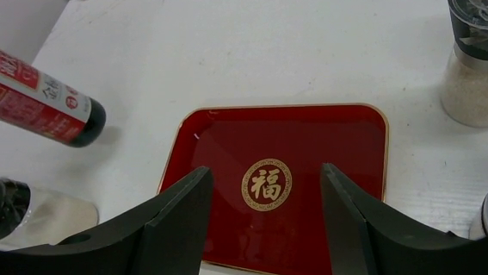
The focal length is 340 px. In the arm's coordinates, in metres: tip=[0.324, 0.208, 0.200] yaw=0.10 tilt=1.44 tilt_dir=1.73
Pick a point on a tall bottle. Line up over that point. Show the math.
Tall bottle: pixel (39, 104)
Spot straight below the gripper: (349, 252)
Gap right in the image ≈ -0.307 m
Gap up in the image ≈ 0.161 m
Image right, in the arm's axes = (cos(yaw), sin(yaw)) = (cos(0.10), sin(0.10)) = (0.995, 0.100)
Image up, in the arm's axes = (-sin(yaw), cos(yaw)) = (-0.100, 0.995)
Move = gap right · image right + gap up · image up = -0.307 · (0.995, 0.100) + 0.161 · (-0.100, 0.995) = (-0.322, 0.129) m
New position = tip + move = (0.324, 0.208) + (-0.322, 0.129) = (0.002, 0.337) m
Length of the move = √((-0.322)² + 0.129²) = 0.347 m
Lined up before moving (within 0.02 m)? 0.347 ≥ 0.02, so no
